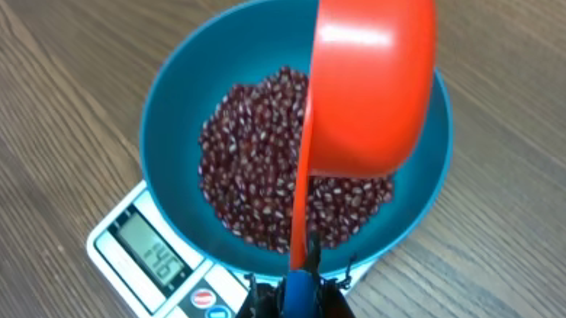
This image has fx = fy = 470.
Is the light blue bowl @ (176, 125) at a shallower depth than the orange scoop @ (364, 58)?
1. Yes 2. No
2. No

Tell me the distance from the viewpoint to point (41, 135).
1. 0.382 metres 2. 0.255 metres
1. 0.382 metres

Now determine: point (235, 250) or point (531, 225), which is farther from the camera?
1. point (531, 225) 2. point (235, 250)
1. point (531, 225)

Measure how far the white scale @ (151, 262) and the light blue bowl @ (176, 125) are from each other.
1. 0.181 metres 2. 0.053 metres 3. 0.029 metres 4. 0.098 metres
4. 0.098 metres

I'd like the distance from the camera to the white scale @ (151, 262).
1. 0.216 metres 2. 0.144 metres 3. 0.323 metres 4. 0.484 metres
3. 0.323 metres

